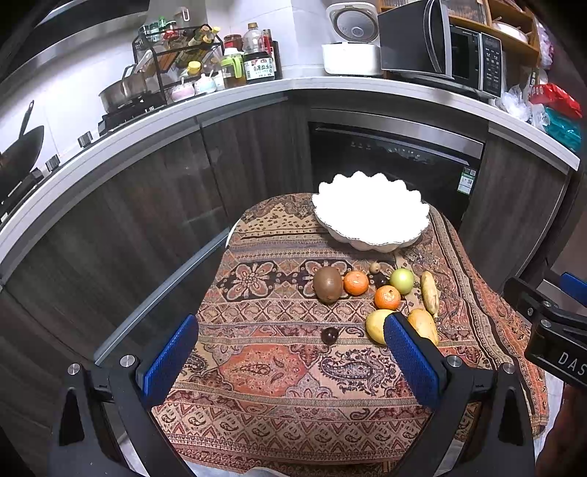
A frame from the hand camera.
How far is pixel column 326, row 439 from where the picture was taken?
22.3 cm

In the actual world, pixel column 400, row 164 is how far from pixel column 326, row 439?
72.9 cm

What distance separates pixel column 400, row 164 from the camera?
62.4 cm

